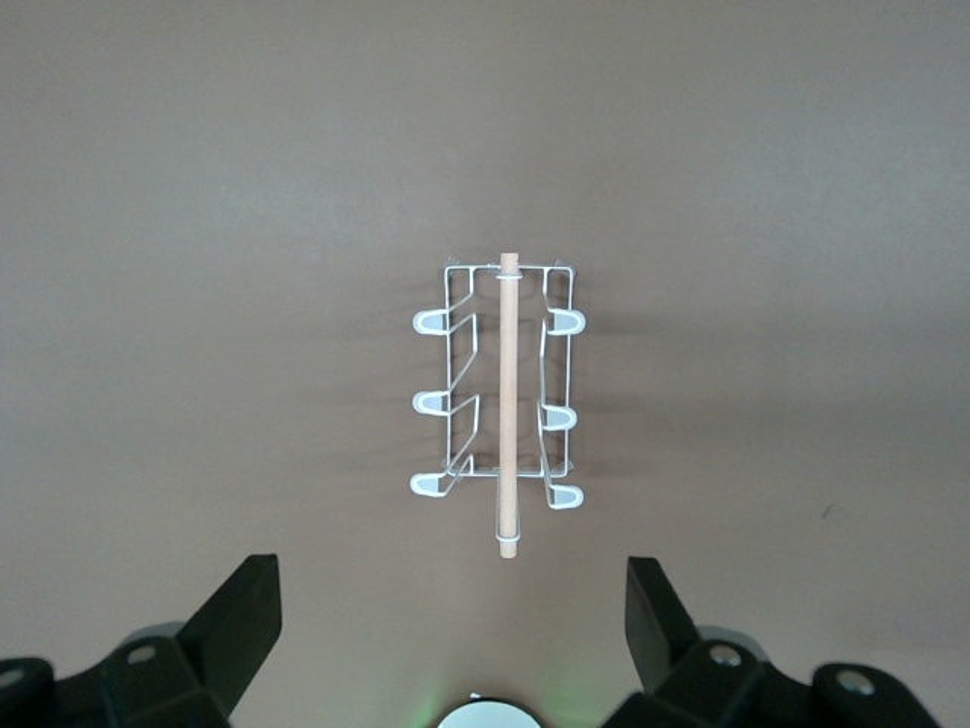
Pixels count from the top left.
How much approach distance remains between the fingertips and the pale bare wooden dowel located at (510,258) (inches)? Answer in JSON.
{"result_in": 11.4}
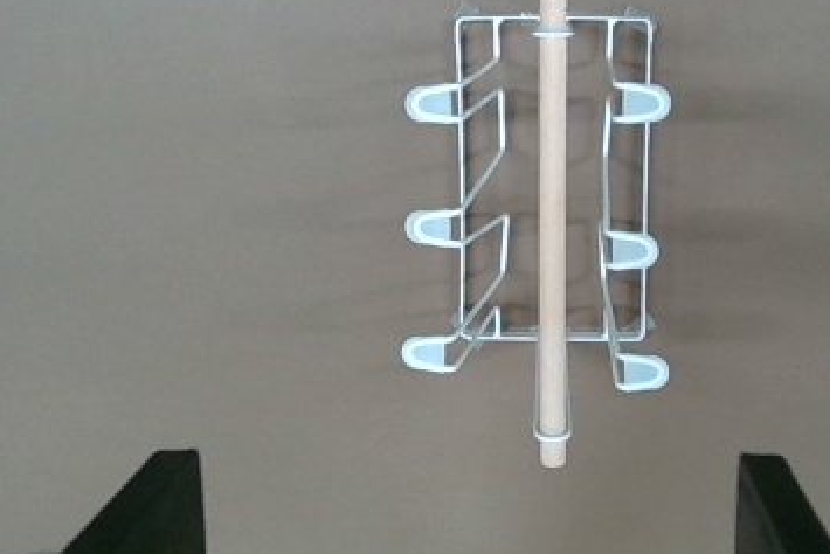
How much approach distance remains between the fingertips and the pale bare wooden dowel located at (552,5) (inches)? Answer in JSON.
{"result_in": 11.4}
